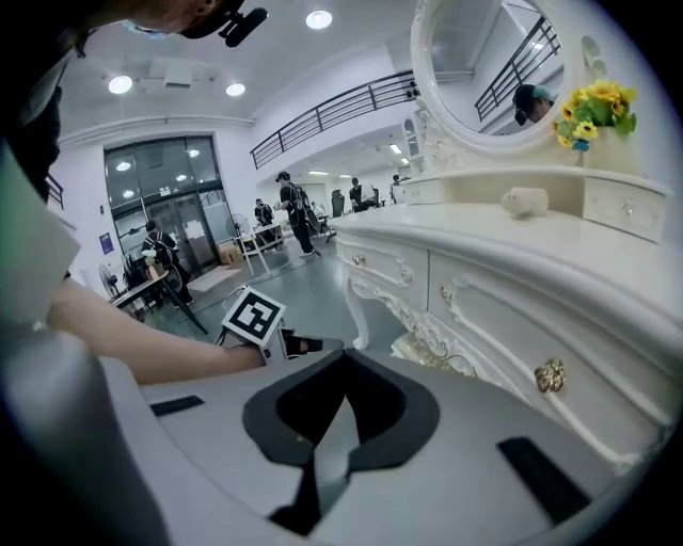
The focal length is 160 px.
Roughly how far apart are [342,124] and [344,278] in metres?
4.378

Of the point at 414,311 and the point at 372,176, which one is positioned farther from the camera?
the point at 372,176

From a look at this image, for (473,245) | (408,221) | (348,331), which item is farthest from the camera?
(348,331)

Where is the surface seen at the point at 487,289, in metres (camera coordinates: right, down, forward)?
(0.160, 0.022, 0.149)

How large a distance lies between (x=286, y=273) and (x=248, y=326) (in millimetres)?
2423

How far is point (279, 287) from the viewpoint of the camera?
6.720 feet

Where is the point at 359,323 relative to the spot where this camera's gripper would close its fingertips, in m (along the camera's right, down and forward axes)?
(0.073, 0.225, 0.703)

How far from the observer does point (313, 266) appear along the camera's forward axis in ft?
8.277

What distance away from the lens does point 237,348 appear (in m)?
0.170

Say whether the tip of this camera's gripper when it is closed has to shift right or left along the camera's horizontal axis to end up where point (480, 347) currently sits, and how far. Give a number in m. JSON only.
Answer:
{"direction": "right", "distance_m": 0.189}

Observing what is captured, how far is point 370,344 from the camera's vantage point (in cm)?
95.5

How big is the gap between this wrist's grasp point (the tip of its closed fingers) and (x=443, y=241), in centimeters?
16.2

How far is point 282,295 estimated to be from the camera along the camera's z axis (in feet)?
5.951

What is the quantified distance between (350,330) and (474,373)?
1010mm

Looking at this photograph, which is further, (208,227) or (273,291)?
(208,227)

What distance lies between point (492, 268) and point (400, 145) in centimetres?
521.8

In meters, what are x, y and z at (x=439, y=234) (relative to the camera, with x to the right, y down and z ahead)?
(0.112, -0.044, 0.177)

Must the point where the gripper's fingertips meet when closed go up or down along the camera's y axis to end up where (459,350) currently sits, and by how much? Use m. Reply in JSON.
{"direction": "down", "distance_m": 0.071}

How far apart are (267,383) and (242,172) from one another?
6.322m

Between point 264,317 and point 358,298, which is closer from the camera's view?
point 264,317

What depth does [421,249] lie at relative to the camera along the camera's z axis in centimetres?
23.7

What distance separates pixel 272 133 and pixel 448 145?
5.699 meters

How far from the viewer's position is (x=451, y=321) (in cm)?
21.6

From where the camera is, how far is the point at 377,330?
106.1 cm

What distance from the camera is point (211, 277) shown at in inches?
128.12

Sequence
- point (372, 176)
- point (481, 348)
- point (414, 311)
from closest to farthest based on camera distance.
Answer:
1. point (481, 348)
2. point (414, 311)
3. point (372, 176)

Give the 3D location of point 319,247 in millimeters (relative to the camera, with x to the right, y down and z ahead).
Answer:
(-584, -484, 3467)
